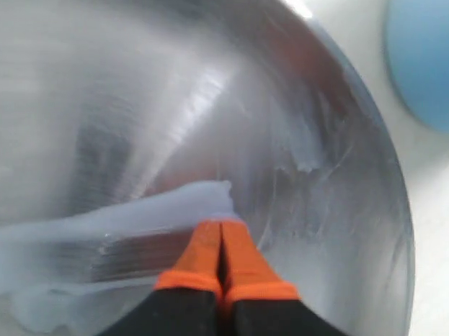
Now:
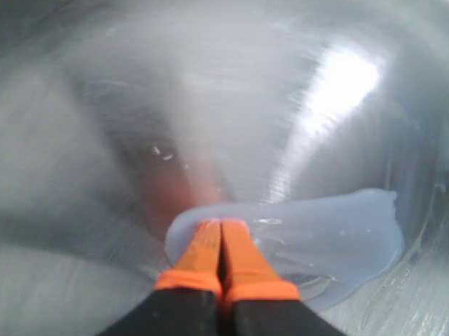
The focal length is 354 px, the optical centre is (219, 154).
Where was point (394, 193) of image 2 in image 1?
[228, 182]
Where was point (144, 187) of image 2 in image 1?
out of view
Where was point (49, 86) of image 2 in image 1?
out of view
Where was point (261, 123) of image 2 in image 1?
[48, 124]
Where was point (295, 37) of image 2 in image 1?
[66, 22]
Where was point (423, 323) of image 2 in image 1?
hidden
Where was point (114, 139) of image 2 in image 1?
out of view
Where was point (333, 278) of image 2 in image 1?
hidden
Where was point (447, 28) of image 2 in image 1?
out of view
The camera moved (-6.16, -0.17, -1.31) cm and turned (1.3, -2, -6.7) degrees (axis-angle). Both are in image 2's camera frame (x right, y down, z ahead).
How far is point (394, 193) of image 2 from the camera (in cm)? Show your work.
Match in image 1: (228, 182)
Lens distortion: small
Without the rotation = (228, 182) rotated by (-1.3, 2, 6.7) degrees = (237, 192)
Parallax in x = 237 - 394 = -157 px
Pixels from centre = 237 - 219 = 18 px
Depth = (focal length * move right - pixels from centre * move ahead) / parallax = (354 * (-6.16) - 18 * (-1.31)) / (-157) = (-2180.64 - (-23.58)) / (-157) = -2157.06 / (-157) = 13.7 cm
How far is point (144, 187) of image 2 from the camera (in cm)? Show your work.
Match in image 1: out of view, so can't triangulate
Depth ~ 11.8 cm
